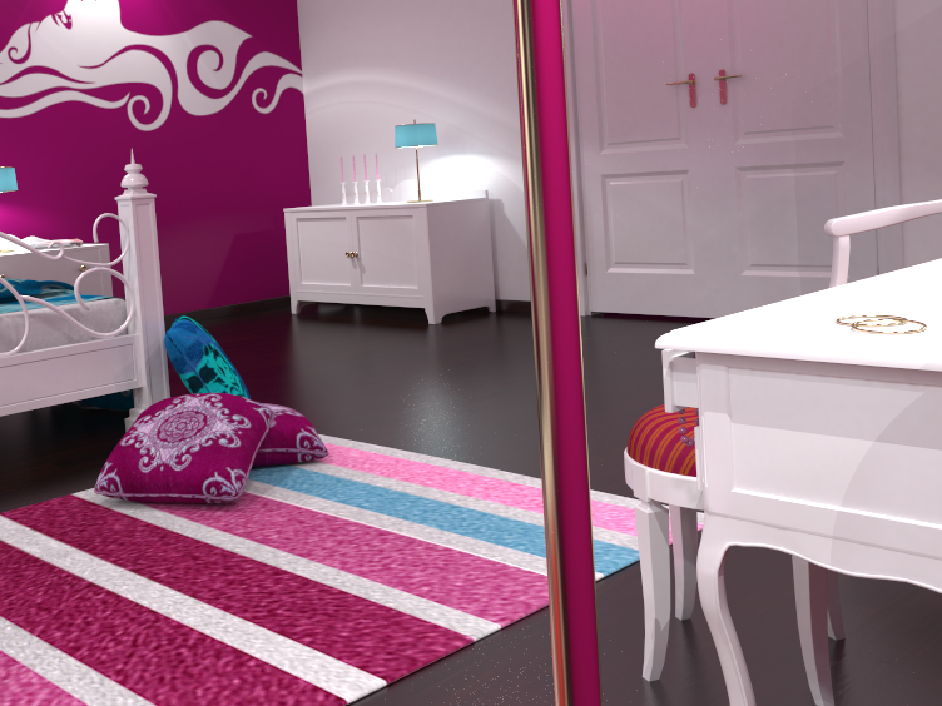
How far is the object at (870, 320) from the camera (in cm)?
124.8
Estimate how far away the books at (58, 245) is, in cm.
555.0
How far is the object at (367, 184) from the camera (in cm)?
630.0
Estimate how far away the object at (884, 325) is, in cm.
119.4
